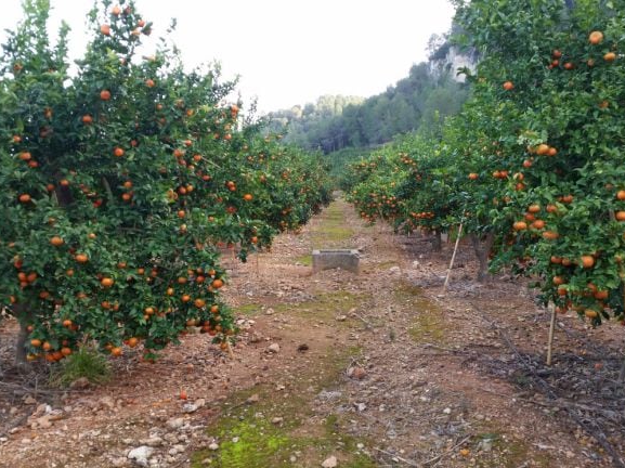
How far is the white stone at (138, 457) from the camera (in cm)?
406.6
